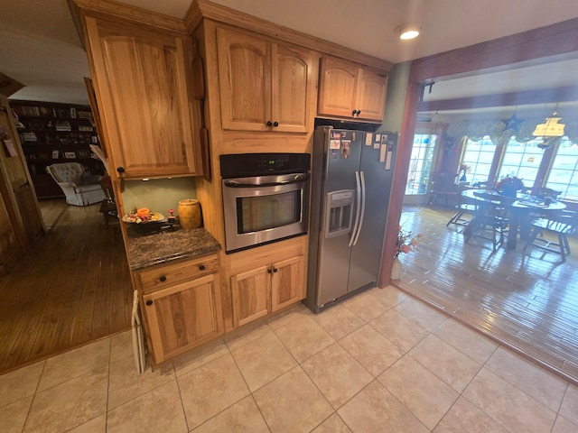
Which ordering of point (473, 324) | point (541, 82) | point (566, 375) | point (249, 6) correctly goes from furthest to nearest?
point (541, 82), point (473, 324), point (566, 375), point (249, 6)

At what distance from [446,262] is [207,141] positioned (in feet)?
11.6

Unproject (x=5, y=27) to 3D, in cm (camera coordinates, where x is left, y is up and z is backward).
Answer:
(206, 138, -175)

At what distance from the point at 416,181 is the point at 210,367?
6768mm

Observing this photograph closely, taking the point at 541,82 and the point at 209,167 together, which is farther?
the point at 541,82

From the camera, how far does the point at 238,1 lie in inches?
50.8

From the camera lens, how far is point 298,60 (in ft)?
5.71

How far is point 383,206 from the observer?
240 cm

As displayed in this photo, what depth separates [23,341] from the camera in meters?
1.96

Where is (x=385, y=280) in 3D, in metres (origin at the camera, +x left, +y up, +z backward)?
(-1.12, -0.75, -2.78)

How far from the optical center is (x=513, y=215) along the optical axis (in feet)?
13.0

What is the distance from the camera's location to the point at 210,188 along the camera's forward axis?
1693 mm

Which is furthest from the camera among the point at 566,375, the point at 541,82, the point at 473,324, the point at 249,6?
the point at 541,82

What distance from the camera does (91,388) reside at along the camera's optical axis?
1604 millimetres

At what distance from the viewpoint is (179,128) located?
164 cm

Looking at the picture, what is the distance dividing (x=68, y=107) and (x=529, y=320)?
32.1 ft

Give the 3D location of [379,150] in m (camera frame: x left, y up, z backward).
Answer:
(-0.82, 0.60, -2.16)

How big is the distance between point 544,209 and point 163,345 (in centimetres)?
507

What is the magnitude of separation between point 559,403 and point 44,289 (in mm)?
4595

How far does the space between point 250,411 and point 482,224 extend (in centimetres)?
494

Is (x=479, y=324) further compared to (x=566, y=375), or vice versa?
(x=479, y=324)

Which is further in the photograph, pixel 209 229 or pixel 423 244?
pixel 423 244

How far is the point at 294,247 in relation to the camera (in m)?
2.14
